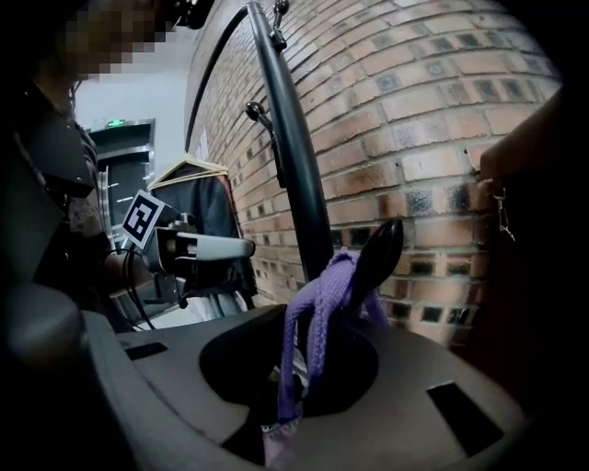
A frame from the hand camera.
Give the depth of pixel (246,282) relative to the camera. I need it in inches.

28.7

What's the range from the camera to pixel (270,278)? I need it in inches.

25.0

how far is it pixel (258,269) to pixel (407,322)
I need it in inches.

25.3

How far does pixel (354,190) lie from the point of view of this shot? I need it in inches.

11.2

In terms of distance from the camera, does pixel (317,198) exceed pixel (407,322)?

no

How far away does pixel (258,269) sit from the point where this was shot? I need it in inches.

27.4

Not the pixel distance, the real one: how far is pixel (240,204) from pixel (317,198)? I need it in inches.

25.5

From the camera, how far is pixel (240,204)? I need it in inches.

26.1

